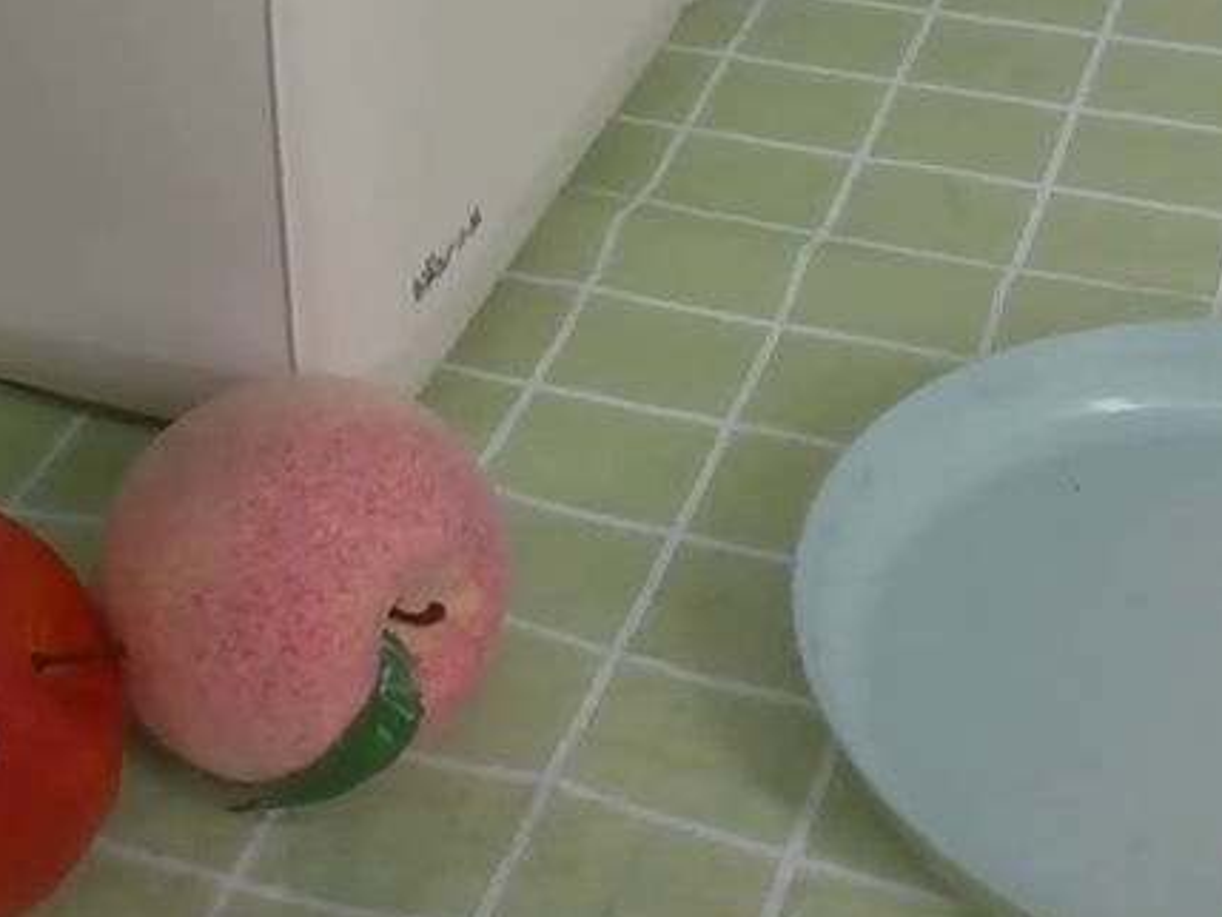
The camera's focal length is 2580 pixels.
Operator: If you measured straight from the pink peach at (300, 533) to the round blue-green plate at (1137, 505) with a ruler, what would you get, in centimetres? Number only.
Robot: 19.4
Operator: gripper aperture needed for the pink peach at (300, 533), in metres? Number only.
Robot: 0.076
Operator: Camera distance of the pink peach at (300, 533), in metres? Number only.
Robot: 0.462
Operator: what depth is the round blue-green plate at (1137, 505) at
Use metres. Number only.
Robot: 0.550
